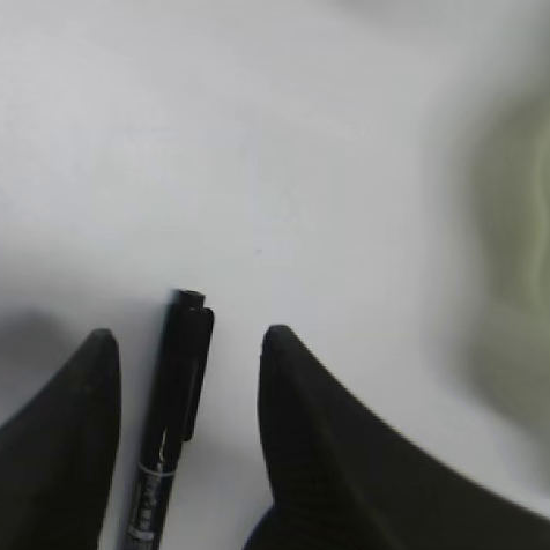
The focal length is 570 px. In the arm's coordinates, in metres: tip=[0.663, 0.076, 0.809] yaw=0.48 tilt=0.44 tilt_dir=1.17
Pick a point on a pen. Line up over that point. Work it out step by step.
Pen: pixel (172, 417)
Where the gripper would land: (143, 327)
Error right in the picture ≈ 0.006 m
Error up in the picture ≈ -0.023 m
Picture right, in the arm's axes = (cos(yaw), sin(yaw)) = (cos(0.48), sin(0.48)) = (0.887, 0.462)
Picture up, in the arm's axes = (-sin(yaw), cos(yaw)) = (-0.462, 0.887)
Move = error right × picture right + error up × picture up = 0.006 × (0.887, 0.462) + (-0.023) × (-0.462, 0.887) = (0.016, -0.018) m
Target = tip + move = (0.663, 0.076) + (0.016, -0.018) = (0.679, 0.058) m
Length of the move = √(0.016² + (-0.018)²) = 0.024 m
Lined up before the move (within 0.02 m)? 0.024 ≥ 0.02, so no
